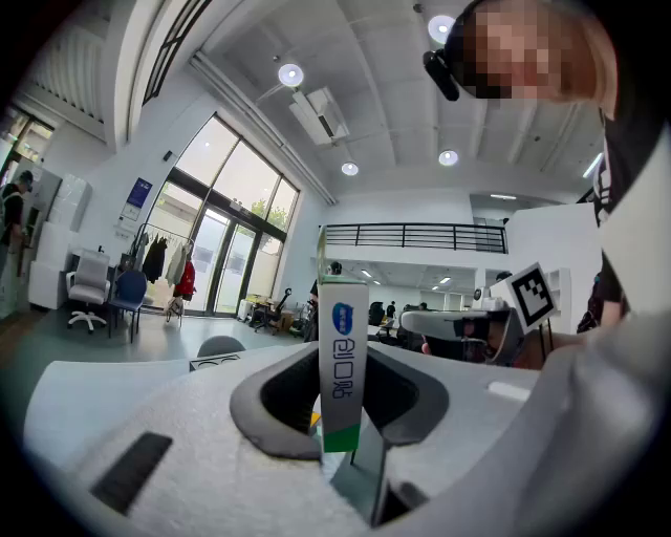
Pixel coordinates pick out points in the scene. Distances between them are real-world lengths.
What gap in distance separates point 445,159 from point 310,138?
4423mm

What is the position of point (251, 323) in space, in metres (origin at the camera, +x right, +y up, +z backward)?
(-2.091, -1.468, -3.523)

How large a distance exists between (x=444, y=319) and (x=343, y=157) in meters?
6.549

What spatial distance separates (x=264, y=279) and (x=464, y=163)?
24.944 feet

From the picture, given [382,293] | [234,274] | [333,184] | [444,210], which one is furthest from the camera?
[382,293]

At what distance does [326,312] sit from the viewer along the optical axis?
0.358 feet

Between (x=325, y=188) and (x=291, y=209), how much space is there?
1.560m

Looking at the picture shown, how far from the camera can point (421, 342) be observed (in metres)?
1.461

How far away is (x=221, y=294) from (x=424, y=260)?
18.519ft

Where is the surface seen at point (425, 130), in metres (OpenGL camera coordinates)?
(2.674, 4.005, -3.502)

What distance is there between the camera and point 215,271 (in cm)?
325.1

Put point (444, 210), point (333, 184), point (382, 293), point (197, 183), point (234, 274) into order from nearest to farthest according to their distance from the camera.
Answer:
point (197, 183)
point (234, 274)
point (444, 210)
point (333, 184)
point (382, 293)

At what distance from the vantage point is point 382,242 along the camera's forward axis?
5.143 metres

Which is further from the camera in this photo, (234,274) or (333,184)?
(333,184)

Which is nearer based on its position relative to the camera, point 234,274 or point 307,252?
point 234,274

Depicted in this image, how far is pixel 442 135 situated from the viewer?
3415 millimetres

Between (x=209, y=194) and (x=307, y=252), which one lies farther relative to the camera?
(x=307, y=252)

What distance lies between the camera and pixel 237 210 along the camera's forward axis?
355.1cm

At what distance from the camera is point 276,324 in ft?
12.369

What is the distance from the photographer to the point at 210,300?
315.4 centimetres

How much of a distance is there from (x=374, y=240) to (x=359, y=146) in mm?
3369

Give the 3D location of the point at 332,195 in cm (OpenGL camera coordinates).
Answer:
(-11.2, 294.9, -644.6)

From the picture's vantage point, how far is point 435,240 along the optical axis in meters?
4.451
